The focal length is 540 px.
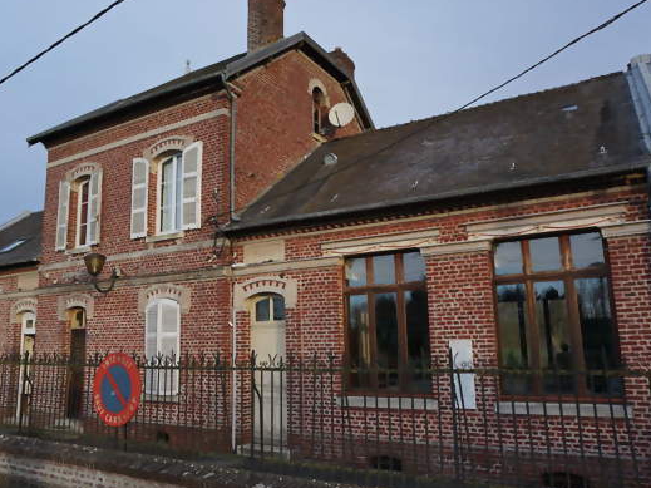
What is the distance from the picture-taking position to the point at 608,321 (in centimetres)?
751

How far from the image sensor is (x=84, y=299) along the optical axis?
1250 cm

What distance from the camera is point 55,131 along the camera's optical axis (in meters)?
13.6

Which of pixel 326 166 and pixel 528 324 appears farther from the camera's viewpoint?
pixel 326 166

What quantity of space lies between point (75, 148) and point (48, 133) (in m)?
0.95

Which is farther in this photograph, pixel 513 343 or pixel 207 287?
pixel 207 287

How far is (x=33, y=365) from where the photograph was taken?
7.99 meters

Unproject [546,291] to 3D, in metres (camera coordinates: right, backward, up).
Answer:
(3.19, -7.94, -0.69)

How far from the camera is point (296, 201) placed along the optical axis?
1073 centimetres

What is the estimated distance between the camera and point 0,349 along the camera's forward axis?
1465 centimetres

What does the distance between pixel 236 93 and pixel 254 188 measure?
2065mm

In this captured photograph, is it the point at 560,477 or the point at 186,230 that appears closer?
the point at 560,477

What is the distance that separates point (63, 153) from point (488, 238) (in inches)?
441

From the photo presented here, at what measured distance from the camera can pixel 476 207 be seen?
328 inches

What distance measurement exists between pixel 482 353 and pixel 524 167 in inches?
114

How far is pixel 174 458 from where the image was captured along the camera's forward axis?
6.22 meters

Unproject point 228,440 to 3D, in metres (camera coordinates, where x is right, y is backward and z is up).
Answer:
(-1.75, -9.66, -3.56)

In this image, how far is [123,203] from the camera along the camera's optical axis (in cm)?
1238

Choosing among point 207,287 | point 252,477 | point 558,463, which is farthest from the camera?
point 207,287

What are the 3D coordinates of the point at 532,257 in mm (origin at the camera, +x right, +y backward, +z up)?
(3063, -8118, -204)

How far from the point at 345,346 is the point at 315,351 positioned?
0.53 meters

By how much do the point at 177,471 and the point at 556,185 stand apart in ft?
20.4

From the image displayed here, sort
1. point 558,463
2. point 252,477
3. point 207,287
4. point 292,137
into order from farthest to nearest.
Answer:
point 292,137 → point 207,287 → point 558,463 → point 252,477
